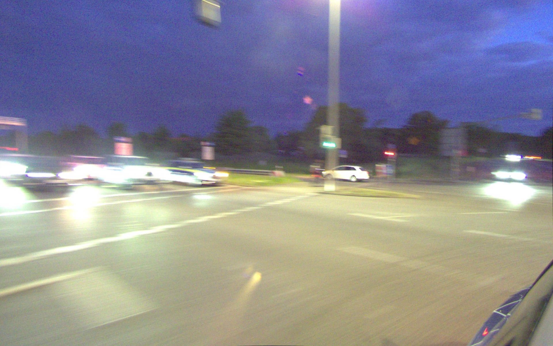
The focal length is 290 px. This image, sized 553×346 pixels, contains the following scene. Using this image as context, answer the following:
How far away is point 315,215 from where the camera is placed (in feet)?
26.8

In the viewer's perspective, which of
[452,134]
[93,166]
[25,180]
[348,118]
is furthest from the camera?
[348,118]

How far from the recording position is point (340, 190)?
15375mm

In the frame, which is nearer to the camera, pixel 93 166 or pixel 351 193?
pixel 351 193

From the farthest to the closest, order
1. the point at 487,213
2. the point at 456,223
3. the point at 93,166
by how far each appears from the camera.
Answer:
the point at 93,166
the point at 487,213
the point at 456,223

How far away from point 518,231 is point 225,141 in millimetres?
41642

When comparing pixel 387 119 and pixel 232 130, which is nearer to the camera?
pixel 232 130

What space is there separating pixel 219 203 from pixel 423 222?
6.30 meters

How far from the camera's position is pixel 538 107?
26.7m

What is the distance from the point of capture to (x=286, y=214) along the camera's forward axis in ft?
26.8

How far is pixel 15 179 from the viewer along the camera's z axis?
13712 millimetres

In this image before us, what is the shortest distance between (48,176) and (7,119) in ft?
263

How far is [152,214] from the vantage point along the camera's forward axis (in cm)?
749

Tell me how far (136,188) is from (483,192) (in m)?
19.7

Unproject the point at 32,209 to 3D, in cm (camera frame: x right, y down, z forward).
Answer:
(-652, 104, 776)

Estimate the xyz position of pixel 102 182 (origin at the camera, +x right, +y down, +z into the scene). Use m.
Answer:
(-9.32, 0.68, 15.64)

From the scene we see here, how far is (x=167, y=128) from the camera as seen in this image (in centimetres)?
6234

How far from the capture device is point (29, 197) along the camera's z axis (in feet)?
33.3

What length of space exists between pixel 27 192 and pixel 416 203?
15639 millimetres

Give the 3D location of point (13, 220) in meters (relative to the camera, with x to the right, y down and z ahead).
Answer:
(-5.75, 1.09, 6.35)

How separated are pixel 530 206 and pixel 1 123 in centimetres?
9464

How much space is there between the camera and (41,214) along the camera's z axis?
703 cm
